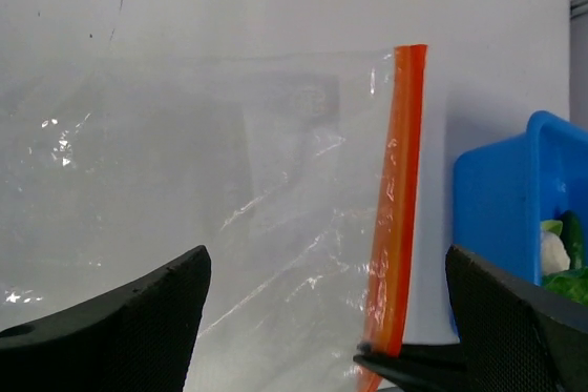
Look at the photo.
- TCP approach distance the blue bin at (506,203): 0.210 m
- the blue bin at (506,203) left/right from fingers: 0.207 m right
